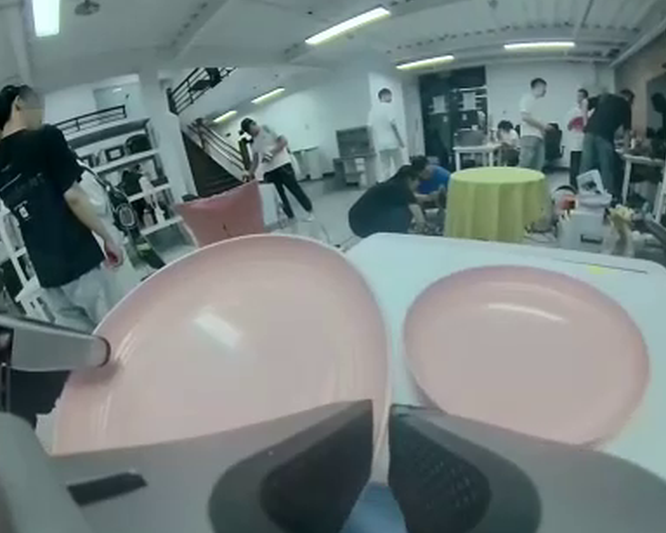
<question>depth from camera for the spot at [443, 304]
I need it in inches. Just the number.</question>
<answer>12.0</answer>
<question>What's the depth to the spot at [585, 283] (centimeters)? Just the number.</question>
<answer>23.1</answer>
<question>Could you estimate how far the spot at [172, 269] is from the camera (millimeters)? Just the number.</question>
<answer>190</answer>
